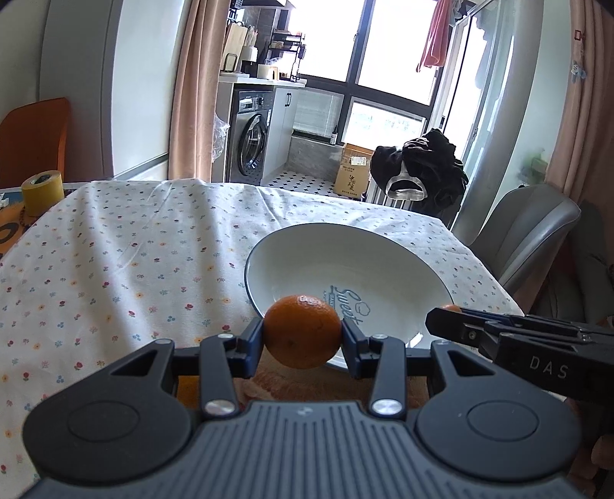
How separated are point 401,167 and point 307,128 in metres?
1.819

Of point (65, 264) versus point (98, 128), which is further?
point (98, 128)

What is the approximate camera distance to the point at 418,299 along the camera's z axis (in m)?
0.290

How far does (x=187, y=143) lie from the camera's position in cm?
107.2

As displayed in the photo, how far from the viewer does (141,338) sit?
195mm

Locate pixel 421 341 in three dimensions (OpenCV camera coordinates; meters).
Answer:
(0.107, 0.078, 0.237)

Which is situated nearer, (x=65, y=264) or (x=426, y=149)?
(x=65, y=264)

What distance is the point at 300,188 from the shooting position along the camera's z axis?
2.445m

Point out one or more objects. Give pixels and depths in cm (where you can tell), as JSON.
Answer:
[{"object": "yellow tape roll", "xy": [41, 191]}, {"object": "white bowl", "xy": [307, 246], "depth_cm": 31.8}, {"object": "flowered tablecloth", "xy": [134, 246], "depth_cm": 29.5}]

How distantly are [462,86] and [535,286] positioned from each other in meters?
1.489

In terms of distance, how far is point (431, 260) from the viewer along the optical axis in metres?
0.393

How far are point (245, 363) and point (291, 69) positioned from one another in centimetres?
279.3

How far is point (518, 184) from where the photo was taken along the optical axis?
3.365 ft

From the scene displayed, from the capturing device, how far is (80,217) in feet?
1.002

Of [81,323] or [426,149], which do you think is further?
[426,149]

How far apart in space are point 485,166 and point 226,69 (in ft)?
4.841

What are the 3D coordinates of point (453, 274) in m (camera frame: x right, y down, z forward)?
(0.217, 0.026, 0.374)

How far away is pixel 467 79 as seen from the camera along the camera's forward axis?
4.973ft
